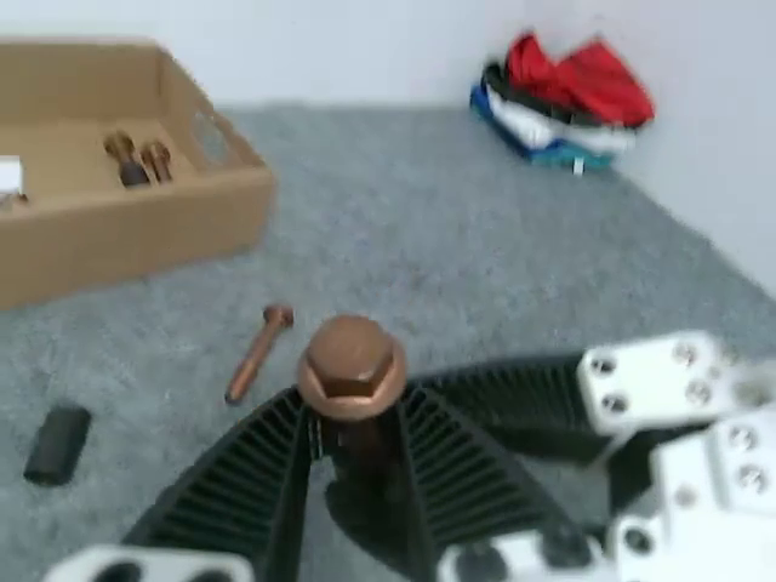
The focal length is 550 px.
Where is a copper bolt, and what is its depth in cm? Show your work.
Pixel: (353, 361)
Edges: (309, 343), (398, 400)
Apparent size = sqrt((398 - 309)^2 + (400 - 343)^2) = 106 px
Actual size: about 2.2 cm
Depth = focal length * actual size / apparent size = 550 * 2.2 / 106 = 11.4 cm
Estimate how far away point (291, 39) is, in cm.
51.9
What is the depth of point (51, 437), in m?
0.248
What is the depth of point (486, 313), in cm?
43.1
